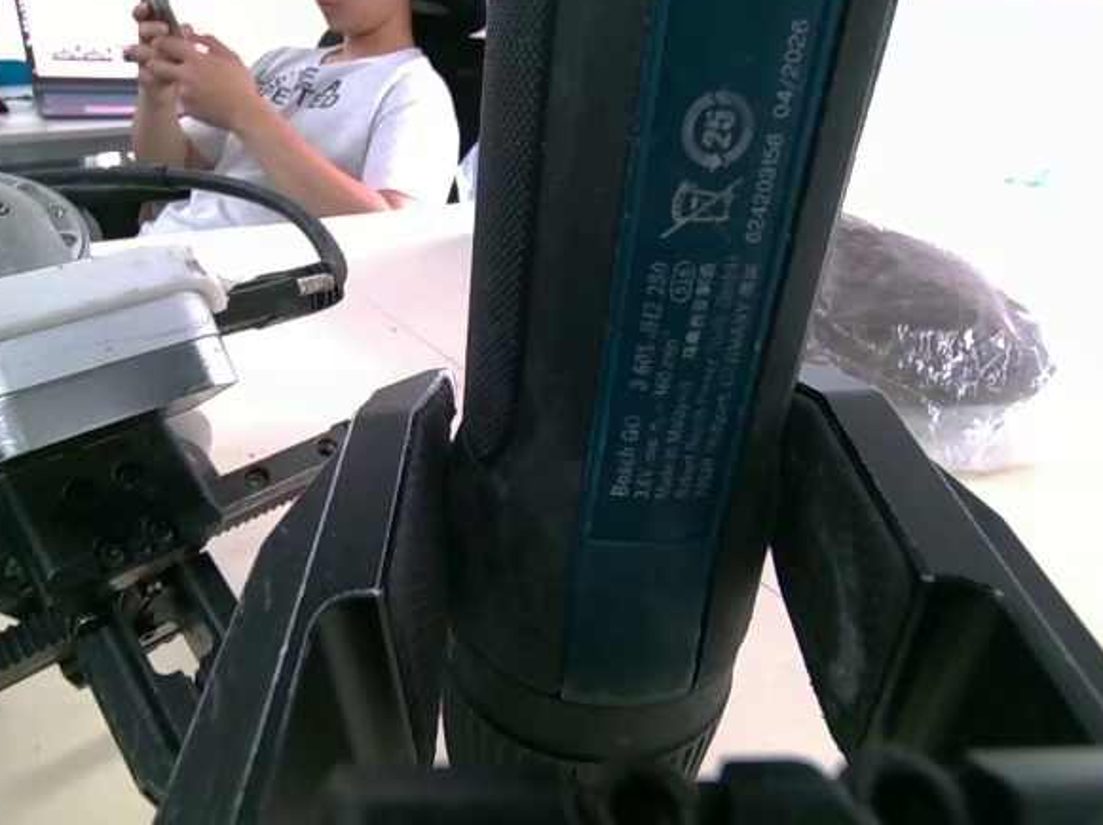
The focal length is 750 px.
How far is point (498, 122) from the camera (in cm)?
6.4
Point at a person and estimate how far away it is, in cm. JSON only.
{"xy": [291, 88], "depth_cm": 102.0}
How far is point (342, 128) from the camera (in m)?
0.974
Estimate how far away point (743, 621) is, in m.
0.085
